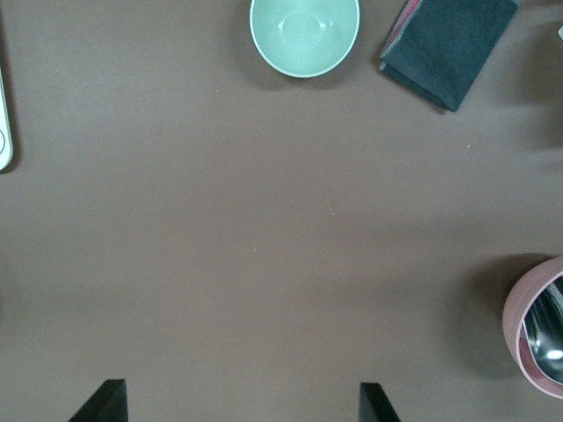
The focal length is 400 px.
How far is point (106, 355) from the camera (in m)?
0.599
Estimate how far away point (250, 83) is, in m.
0.501
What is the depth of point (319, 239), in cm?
55.5
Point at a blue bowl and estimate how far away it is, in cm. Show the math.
Location: (303, 36)
Edges: (253, 38), (354, 38)
Span in the image = 354 - 253 = 101 px
Physical span: about 11.7 cm
Depth = focal length * physical span / span in the image = 400 * 11.7 / 101 = 46.3 cm
